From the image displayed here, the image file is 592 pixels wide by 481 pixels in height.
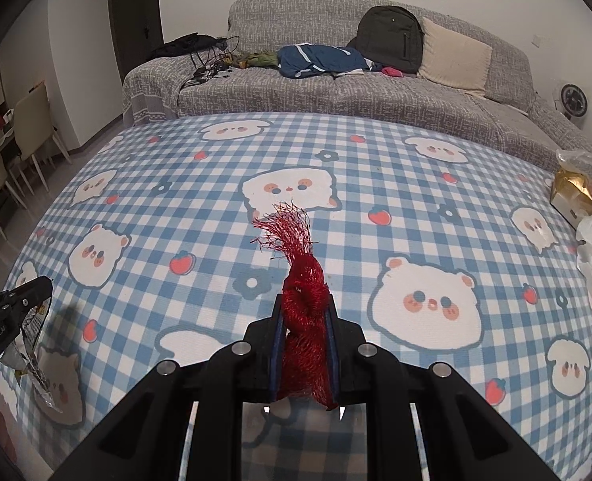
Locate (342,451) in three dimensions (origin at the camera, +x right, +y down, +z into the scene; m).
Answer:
(0.026, 0.130, 0.107)

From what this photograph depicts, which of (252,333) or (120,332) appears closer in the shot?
(252,333)

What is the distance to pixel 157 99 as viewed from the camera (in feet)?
2.54

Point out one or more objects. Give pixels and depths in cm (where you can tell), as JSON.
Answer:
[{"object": "sofa", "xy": [340, 91], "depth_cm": 71.2}, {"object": "box", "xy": [571, 198]}, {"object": "big table", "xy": [221, 174], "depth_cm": 28.2}]

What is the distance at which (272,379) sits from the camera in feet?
0.21

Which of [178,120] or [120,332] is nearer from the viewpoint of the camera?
[120,332]

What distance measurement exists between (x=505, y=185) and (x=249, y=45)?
1.37 m

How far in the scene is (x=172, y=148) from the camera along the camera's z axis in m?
0.34

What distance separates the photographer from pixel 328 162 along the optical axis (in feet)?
0.95

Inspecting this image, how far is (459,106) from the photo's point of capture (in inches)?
26.15

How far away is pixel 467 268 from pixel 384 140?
9.08 inches

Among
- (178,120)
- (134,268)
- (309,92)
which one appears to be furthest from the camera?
(309,92)

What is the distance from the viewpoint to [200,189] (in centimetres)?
26.6

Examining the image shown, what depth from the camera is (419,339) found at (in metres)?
0.15

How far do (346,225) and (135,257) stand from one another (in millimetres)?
209

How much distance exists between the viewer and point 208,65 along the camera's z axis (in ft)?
3.01

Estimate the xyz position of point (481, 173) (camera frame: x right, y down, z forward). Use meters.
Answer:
(0.287, -0.106, 0.290)

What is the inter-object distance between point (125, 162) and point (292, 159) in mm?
295
